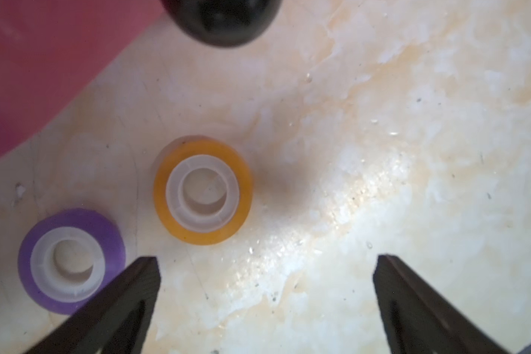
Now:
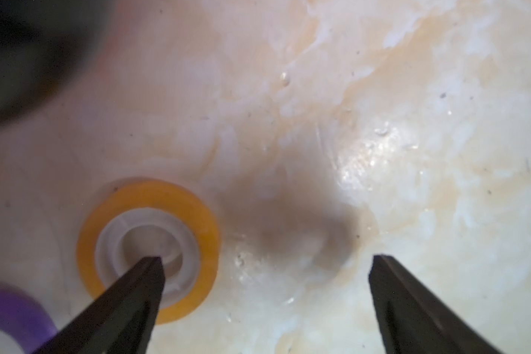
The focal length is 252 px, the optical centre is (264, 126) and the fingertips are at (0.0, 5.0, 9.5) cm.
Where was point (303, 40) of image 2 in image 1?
[323, 52]
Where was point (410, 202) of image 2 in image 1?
[393, 176]
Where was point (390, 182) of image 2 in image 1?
[379, 159]
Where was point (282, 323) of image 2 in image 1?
[291, 262]
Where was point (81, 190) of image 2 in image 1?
[160, 140]
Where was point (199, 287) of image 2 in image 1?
[235, 219]
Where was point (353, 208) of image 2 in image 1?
[350, 175]
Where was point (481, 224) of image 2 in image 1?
[447, 200]
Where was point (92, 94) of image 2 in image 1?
[178, 75]
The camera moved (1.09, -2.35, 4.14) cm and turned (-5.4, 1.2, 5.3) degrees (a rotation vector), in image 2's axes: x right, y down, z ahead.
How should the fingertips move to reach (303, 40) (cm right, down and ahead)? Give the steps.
Match in image 1: (323, 52)
Lens distortion: small, but non-square pixels can throw off triangulation
Depth by eye ≈ 9.4 cm
Right of the camera ≈ 1.4 cm
Down from the camera ≈ -3.0 cm
From the fingertips = (right, down, depth) − fingertips = (1.4, -3.0, 9.4) − (0.0, 5.0, 9.5) = (1.4, -8.0, -0.1) cm
Is that point where the fingertips would close? no
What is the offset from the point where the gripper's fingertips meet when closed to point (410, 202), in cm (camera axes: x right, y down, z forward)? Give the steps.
Match in image 1: (393, 176)
Lens distortion: small
Corrected for the turn = (393, 176) rotated by (5.4, -1.2, -5.3) degrees = (388, 140)
Parallax in y = 140 − 202 = -62 px
Pixels from centre = 140 − 126 = 14 px
Depth = (focal length × move down − pixels from centre × move ahead) ÷ parallax = (252 × (-2.35) − 14 × 4.14) ÷ (-62) = (-592.2 − 57.96) ÷ (-62) = -650.16 ÷ (-62) = 10.5 cm
Right of the camera ≈ 6.1 cm
Down from the camera ≈ 3.0 cm
From the fingertips = (right, down, depth) − fingertips = (6.1, 3.0, 10.5) − (0.0, 5.0, 9.5) = (6.1, -2.0, 1.0) cm
Is that point where the fingertips would close? no
